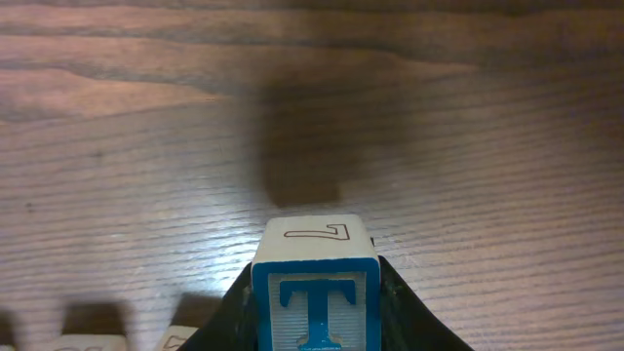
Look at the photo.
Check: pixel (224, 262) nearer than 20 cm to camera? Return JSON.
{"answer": true}
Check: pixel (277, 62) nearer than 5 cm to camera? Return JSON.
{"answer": false}
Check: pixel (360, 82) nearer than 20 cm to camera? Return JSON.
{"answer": true}
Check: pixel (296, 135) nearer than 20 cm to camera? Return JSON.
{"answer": true}
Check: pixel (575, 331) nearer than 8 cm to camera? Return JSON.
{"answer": false}
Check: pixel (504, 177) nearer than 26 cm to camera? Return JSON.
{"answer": true}
